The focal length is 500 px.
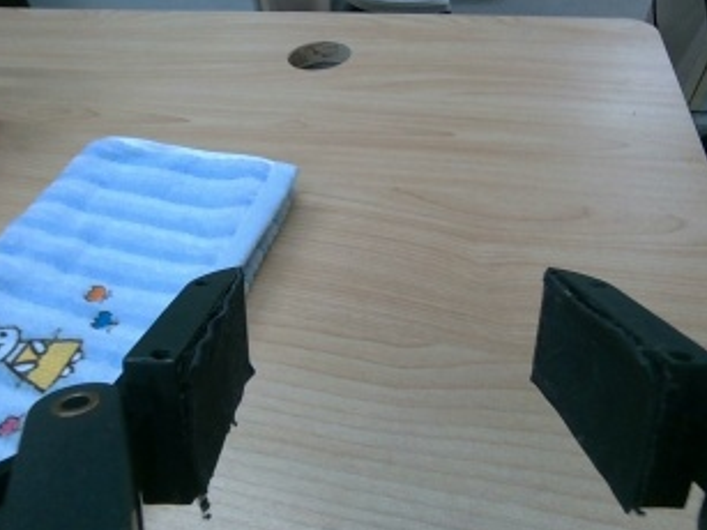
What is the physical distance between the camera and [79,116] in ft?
1.15

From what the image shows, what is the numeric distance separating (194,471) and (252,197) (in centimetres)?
17.8

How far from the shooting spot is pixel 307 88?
35.4cm

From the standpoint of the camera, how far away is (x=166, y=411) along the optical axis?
0.222 ft

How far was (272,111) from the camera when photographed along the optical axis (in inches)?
13.16

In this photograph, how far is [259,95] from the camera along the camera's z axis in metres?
0.35

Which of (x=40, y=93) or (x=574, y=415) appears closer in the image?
(x=574, y=415)

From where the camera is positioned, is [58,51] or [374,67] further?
[58,51]

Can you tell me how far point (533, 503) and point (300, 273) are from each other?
132mm

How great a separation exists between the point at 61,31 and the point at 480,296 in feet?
1.57

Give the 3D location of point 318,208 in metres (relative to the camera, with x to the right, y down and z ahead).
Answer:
(-0.018, -0.030, 0.263)

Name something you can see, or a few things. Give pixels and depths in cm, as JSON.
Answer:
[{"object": "towel", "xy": [95, 270], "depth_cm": 22.0}]

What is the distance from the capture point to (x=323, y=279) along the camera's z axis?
0.748ft

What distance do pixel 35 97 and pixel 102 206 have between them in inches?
7.83

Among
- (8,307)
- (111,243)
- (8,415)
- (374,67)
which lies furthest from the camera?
(374,67)

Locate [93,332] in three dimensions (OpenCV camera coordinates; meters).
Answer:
(-0.103, 0.027, 0.197)

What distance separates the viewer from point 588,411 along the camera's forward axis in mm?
83

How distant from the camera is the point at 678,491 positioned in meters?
0.07
